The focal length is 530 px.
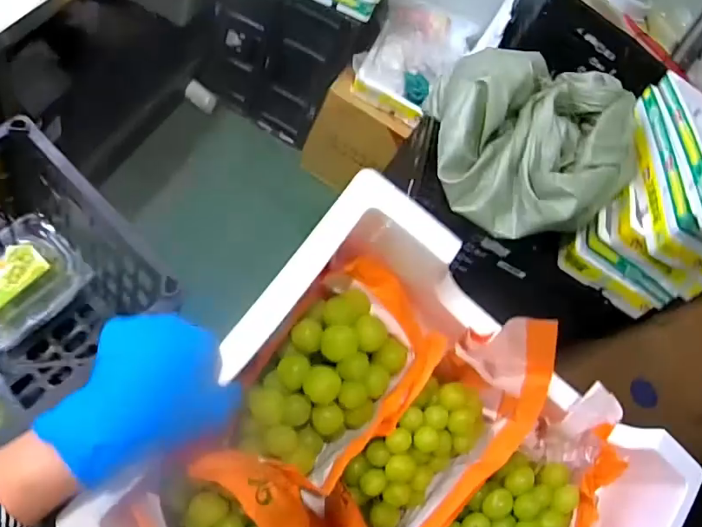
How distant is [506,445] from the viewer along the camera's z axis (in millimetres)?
463

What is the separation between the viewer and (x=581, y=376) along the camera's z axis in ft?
5.523

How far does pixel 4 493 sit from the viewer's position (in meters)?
0.234

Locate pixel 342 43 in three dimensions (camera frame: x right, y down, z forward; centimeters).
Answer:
(-0.5, -67.6, 156.1)

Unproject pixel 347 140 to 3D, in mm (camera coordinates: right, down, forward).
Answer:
(-8, -429, 1839)

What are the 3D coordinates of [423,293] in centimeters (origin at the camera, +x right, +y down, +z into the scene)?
(6.5, 2.7, 47.2)

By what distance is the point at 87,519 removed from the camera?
0.291 meters

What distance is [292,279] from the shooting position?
38.0 cm

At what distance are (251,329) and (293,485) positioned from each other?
0.150 m

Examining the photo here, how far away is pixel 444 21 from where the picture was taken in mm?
1726

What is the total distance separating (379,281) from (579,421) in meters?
0.246

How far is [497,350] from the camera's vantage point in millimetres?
456

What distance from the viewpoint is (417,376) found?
46.2 centimetres

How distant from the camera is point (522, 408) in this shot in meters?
0.485
